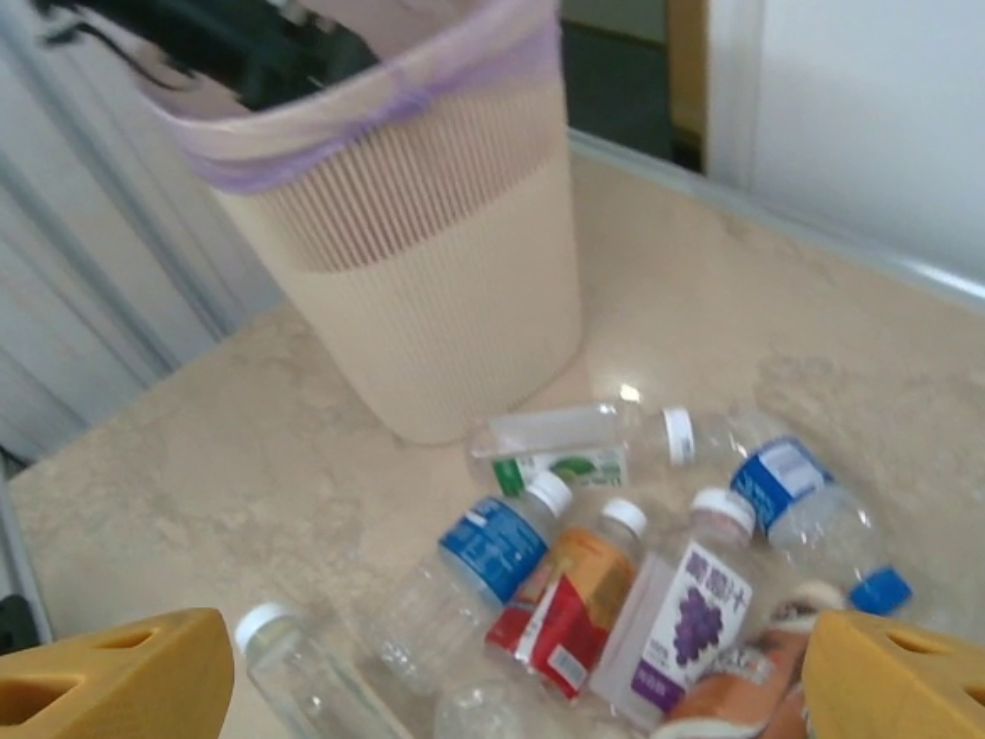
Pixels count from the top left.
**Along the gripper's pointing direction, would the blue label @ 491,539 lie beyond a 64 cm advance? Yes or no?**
no

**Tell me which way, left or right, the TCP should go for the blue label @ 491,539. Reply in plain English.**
From what I can see, left.

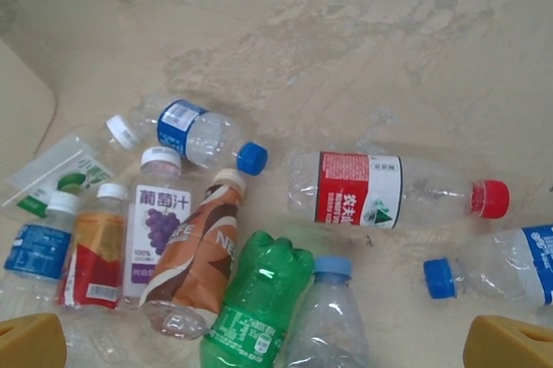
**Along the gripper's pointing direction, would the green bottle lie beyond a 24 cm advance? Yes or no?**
no

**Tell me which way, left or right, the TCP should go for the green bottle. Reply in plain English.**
From what I can see, left.

